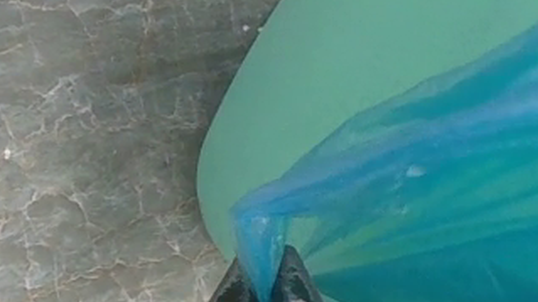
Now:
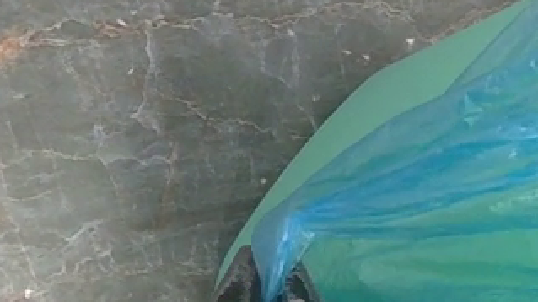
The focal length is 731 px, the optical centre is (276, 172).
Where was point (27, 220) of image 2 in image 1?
[0, 76]
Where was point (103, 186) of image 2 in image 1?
[77, 38]
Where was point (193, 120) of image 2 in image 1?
out of view
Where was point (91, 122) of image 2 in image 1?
out of view
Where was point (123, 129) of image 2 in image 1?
out of view
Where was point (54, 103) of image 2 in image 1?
out of view
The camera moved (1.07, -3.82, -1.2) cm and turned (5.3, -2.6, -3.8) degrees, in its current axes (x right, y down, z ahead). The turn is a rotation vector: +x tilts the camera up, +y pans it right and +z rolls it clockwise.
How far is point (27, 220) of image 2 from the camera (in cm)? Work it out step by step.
Same point in image 1: (0, 76)
Lens distortion: small
With the camera's turn undone = (0, 76) rotated by (-5.3, 2.6, 3.8) degrees = (44, 129)
Parallax in y = 129 - 220 = -91 px
Pixels from centre = 129 - 172 = -43 px
Depth = (focal length · move down - pixels from centre · move ahead) / parallax = (731 · (-3.82) - (-43) · (-1.2)) / (-91) = (-2792.42 - 51.6) / (-91) = -2844.02 / (-91) = 31.3 cm
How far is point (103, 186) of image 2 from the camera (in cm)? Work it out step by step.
Same point in image 1: (77, 38)
Lens distortion: small
With the camera's turn undone = (77, 38) rotated by (-5.3, 2.6, 3.8) degrees = (121, 97)
Parallax in y = 97 - 186 = -89 px
Pixels from centre = 97 - 172 = -75 px
Depth = (focal length · move down - pixels from centre · move ahead) / parallax = (731 · (-3.82) - (-75) · (-1.2)) / (-89) = (-2792.42 - 90) / (-89) = -2882.42 / (-89) = 32.4 cm
